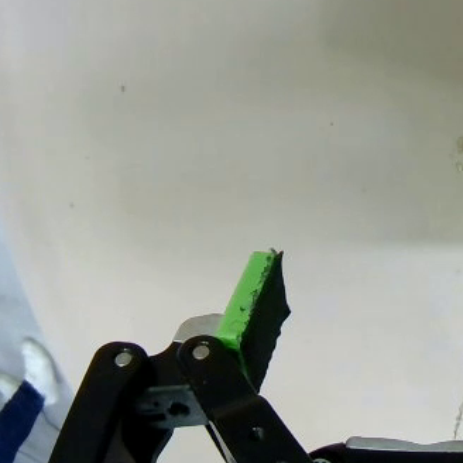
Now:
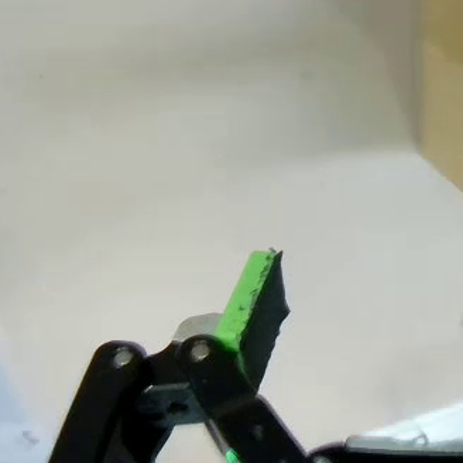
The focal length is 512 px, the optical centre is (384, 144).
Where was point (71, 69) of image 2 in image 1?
[157, 88]
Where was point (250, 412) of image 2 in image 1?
on the gripper
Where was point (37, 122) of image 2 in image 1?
[111, 140]
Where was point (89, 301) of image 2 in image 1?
[154, 330]
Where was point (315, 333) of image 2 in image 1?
[401, 407]
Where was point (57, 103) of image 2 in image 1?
[137, 124]
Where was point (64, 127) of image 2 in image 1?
[143, 153]
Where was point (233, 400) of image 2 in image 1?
on the gripper
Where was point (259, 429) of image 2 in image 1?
on the gripper
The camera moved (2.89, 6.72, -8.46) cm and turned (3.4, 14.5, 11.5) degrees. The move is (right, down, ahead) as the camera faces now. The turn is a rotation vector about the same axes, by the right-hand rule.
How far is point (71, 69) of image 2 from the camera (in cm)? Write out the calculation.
Same point in image 1: (157, 88)
Lens distortion: too large to triangulate
Depth by eye ≈ 30.8 cm
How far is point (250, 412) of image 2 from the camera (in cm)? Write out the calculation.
Same point in image 1: it moves with the camera, so can't triangulate
Depth by eye ≈ 7.6 cm
